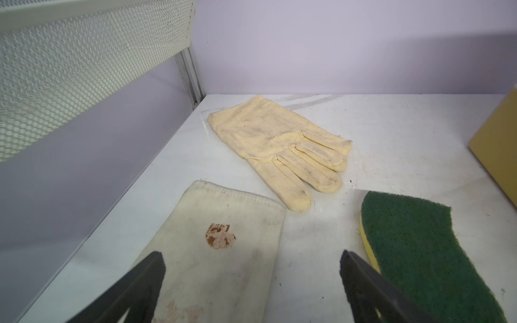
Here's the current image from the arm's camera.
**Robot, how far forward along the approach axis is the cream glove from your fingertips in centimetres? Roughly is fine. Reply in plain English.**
Moving straight along its axis, the tool tip reaches the level of the cream glove after 18cm.

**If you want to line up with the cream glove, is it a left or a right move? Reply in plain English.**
The lateral correction needed for the cream glove is to the right.

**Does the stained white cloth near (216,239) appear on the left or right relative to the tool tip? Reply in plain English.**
Aligning the TCP with the stained white cloth near (216,239) requires a shift to the left.

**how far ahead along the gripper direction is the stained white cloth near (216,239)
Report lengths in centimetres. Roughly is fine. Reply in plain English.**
The stained white cloth near (216,239) lies ahead of the gripper tips, along the gripper axis, by 7cm.

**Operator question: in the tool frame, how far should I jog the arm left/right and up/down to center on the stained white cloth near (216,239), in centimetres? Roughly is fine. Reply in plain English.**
In the gripper's frame, pointing the fingers straight at the stained white cloth near (216,239) calls for a shift of 4cm left and 7cm down.

